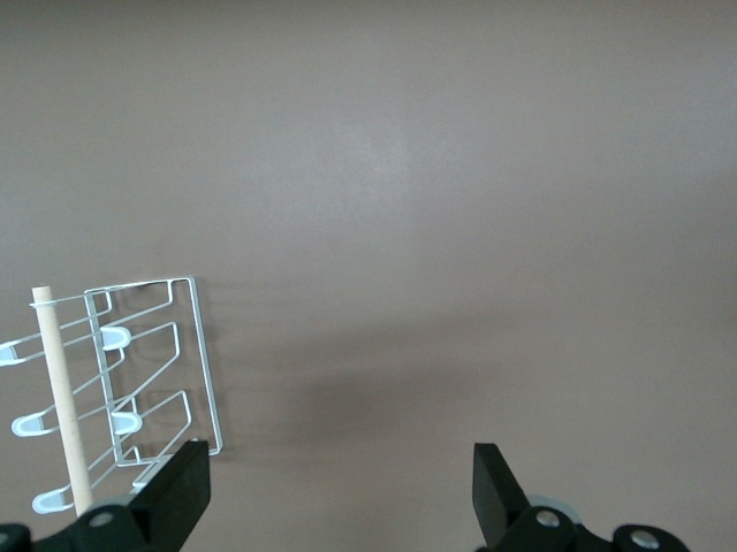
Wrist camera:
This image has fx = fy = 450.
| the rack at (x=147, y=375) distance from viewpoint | 572 mm. |
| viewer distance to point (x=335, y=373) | 565 mm. |
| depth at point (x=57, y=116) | 520 mm. |
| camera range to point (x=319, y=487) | 587 mm. |
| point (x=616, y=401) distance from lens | 576 mm. |
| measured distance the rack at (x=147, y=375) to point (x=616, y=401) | 608 mm. |
